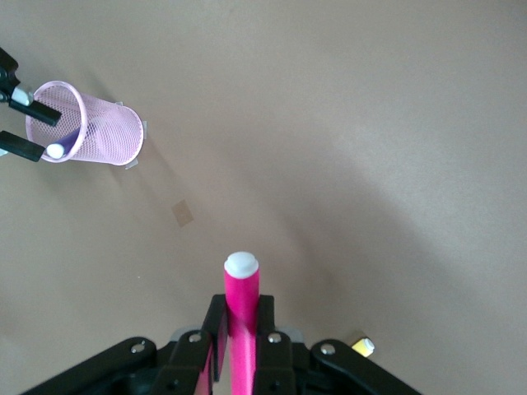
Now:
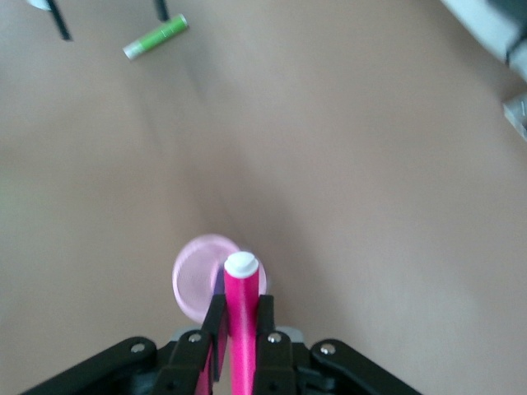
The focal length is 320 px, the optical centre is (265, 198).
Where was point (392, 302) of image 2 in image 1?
[249, 90]
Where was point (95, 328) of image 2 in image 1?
[27, 226]
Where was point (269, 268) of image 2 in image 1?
[139, 109]
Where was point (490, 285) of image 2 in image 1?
[333, 31]
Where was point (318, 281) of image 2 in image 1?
[182, 102]
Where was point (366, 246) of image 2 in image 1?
[215, 47]
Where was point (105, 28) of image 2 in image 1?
out of view
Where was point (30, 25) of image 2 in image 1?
out of view
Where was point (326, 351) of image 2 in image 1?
on the gripper
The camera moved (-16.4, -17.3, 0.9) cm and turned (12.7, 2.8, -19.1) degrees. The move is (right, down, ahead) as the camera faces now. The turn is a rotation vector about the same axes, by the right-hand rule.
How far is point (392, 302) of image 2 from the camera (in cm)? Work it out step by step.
Same point in image 1: (249, 90)
Lens distortion: small
Without the rotation = (249, 90) rotated by (-12.7, -2.8, 19.1) degrees = (258, 162)
Disparity in y = 162 - 302 = -140 px
Pixels from centre = 162 - 198 = -36 px
Depth = (focal length * move down - pixels from centre * move ahead) / disparity = (320 * (-17.3) - (-36) * 0.9) / (-140) = (-5536 - (-32.4)) / (-140) = -5503.6 / (-140) = 39.3 cm
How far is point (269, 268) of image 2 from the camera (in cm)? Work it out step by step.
Same point in image 1: (139, 109)
Lens distortion: small
Without the rotation = (139, 109) rotated by (-12.7, -2.8, 19.1) degrees = (151, 143)
Disparity in y = 143 - 268 = -125 px
Pixels from centre = 143 - 198 = -55 px
Depth = (focal length * move down - pixels from centre * move ahead) / disparity = (320 * (-17.3) - (-55) * 0.9) / (-125) = (-5536 - (-49.5)) / (-125) = -5486.5 / (-125) = 43.9 cm
